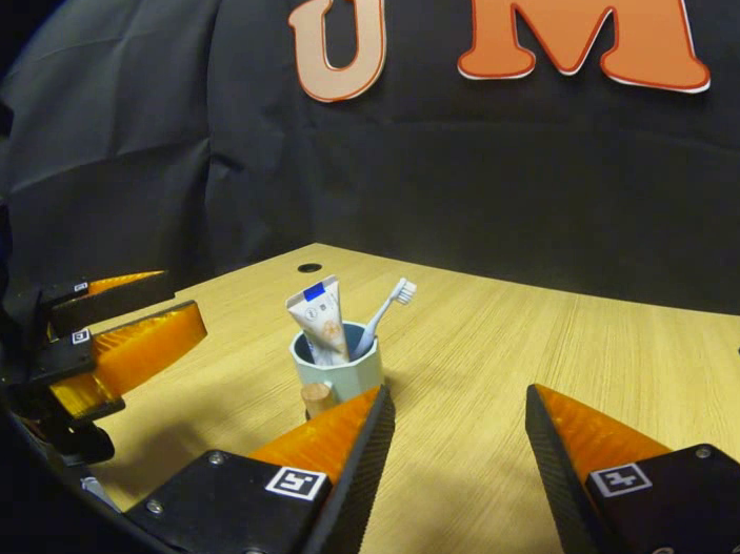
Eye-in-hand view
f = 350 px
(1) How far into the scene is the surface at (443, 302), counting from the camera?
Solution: 54.6 centimetres.
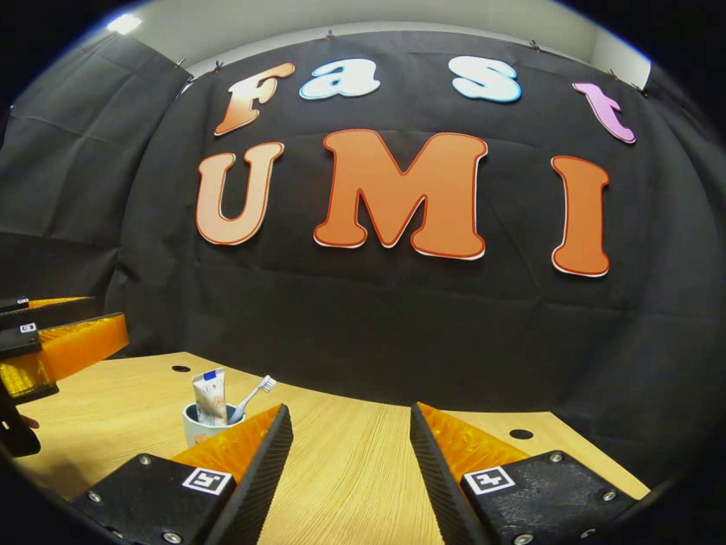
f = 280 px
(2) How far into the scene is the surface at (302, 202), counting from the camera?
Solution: 59.8 centimetres.
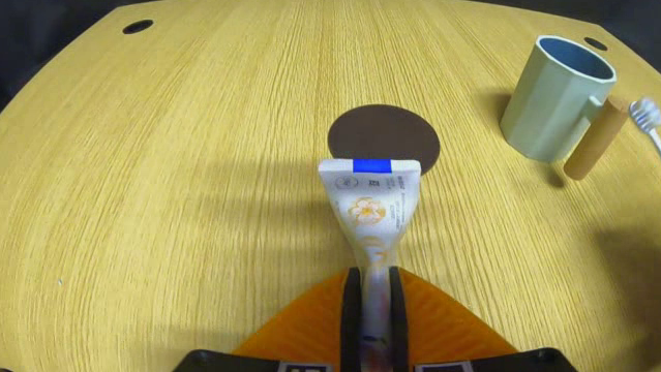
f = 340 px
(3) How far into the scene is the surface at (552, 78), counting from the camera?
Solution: 18.7 centimetres.
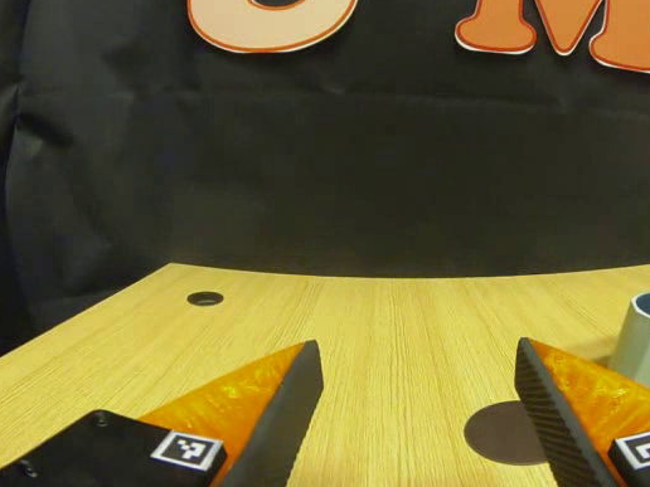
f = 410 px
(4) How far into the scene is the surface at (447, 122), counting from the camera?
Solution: 56.5 centimetres.
